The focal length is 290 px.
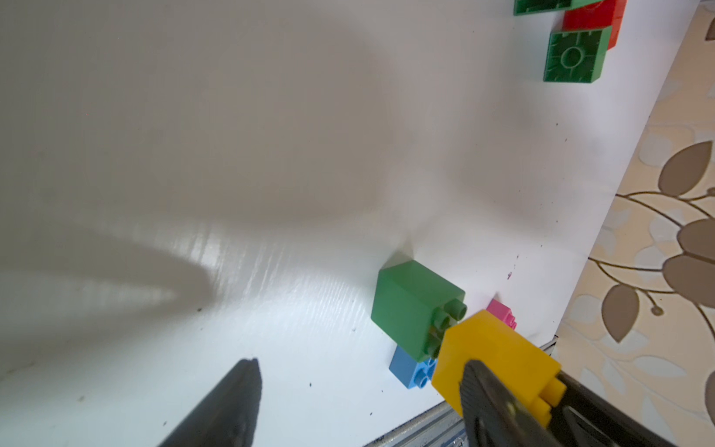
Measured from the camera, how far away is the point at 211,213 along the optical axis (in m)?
0.10

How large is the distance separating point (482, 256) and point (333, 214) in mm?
170

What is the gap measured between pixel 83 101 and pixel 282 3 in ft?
0.19

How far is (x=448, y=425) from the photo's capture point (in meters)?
0.33

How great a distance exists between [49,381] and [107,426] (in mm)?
26

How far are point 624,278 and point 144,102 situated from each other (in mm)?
810

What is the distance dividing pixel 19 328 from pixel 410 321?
0.457 feet

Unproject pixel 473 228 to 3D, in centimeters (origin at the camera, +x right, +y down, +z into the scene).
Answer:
(8.8, 0.3, 22.0)

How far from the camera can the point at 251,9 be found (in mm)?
84

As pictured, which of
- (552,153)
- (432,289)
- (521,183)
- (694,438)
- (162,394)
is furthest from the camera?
(694,438)

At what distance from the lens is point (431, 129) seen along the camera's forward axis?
6.00 inches

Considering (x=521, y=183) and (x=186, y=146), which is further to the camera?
(x=521, y=183)

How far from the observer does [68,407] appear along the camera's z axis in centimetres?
9.2

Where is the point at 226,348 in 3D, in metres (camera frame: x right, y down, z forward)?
(-0.053, 0.047, 0.120)

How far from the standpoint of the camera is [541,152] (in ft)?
0.84

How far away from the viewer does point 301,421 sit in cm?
16.6

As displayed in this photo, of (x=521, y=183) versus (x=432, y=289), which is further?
(x=521, y=183)

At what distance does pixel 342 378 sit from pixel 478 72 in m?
0.18

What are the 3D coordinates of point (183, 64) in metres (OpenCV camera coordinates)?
(-0.048, -0.041, 0.079)

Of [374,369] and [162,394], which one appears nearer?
[162,394]

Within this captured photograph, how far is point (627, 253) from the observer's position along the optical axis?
0.60 metres

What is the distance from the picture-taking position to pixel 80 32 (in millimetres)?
65

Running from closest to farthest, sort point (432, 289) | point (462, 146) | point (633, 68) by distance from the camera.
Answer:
1. point (432, 289)
2. point (462, 146)
3. point (633, 68)
